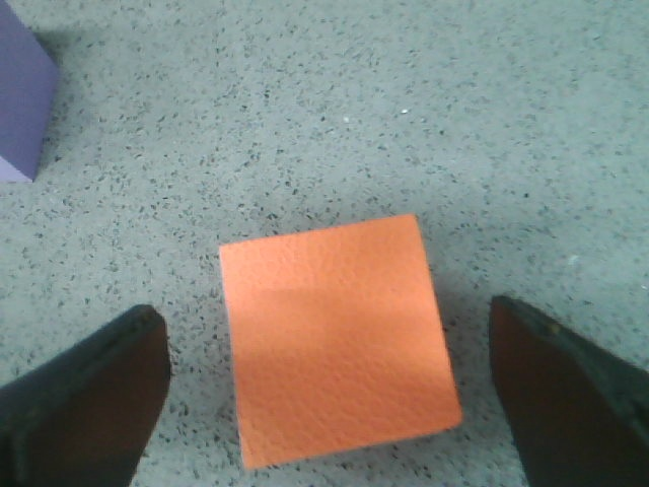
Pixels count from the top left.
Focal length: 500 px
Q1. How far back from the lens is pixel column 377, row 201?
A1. around 216 mm

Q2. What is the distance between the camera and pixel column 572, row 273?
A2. around 204 mm

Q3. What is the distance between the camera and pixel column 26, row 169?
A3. around 212 mm

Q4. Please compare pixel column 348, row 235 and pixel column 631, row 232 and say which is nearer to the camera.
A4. pixel column 348, row 235

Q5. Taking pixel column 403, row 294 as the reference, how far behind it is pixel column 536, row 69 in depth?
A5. around 100 mm

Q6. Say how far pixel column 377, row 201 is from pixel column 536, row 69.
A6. around 104 mm

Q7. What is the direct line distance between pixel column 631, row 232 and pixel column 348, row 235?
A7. around 138 mm

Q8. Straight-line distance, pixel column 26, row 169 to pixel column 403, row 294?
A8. around 171 mm

